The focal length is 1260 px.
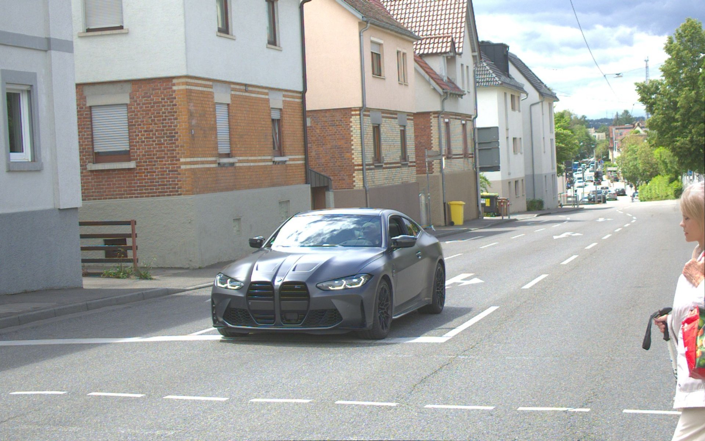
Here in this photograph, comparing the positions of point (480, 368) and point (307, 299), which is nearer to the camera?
point (480, 368)

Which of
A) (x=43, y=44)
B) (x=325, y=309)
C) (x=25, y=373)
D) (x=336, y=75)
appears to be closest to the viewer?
(x=25, y=373)

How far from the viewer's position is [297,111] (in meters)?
35.0

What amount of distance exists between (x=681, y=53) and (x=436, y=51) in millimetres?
24046

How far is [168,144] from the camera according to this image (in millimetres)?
28644

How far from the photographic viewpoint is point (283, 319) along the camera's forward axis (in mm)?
13153

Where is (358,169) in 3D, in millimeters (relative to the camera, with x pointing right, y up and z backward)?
(301, 1589, -43042)

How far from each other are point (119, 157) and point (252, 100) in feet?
13.7

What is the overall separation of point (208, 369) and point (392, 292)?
2.87 meters

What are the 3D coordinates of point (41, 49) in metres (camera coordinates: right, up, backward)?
(-5.30, 2.84, -21.63)

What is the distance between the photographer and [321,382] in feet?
35.2

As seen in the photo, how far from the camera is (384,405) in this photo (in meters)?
9.37

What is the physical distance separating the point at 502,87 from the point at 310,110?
42.1m

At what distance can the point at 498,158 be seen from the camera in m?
63.9

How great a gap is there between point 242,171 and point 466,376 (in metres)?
20.3

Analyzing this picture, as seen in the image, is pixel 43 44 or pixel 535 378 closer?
pixel 535 378

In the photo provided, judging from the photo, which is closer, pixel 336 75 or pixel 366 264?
pixel 366 264

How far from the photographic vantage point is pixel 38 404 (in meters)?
9.68

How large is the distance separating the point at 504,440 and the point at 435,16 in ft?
179

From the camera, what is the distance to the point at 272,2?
33.3 m

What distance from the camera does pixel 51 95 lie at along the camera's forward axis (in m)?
21.9

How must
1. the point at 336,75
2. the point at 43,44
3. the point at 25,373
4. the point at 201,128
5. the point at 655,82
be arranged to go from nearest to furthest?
the point at 25,373 < the point at 43,44 < the point at 201,128 < the point at 336,75 < the point at 655,82

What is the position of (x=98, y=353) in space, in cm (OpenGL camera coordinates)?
(-264, -143, -1320)
